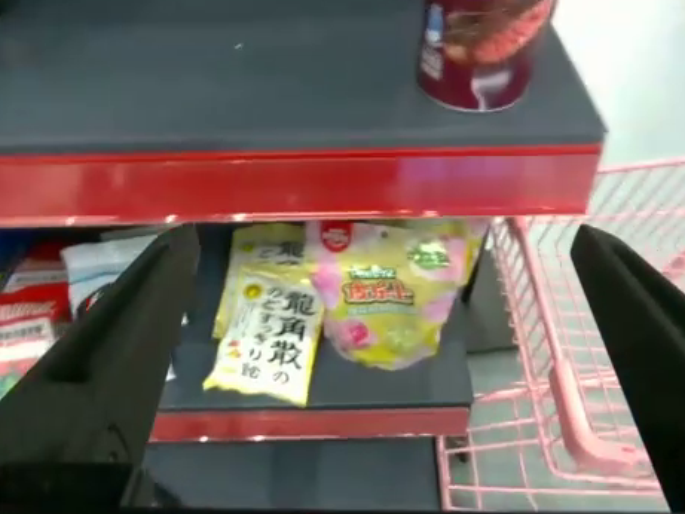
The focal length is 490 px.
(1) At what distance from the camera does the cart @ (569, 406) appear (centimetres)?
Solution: 38.3
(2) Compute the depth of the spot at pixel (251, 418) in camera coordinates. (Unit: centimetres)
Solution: 60.3
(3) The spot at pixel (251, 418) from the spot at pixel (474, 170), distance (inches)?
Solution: 18.0
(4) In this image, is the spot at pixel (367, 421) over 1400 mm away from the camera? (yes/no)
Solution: No
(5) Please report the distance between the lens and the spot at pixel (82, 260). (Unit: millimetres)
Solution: 663
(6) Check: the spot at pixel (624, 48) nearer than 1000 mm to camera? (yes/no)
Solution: No
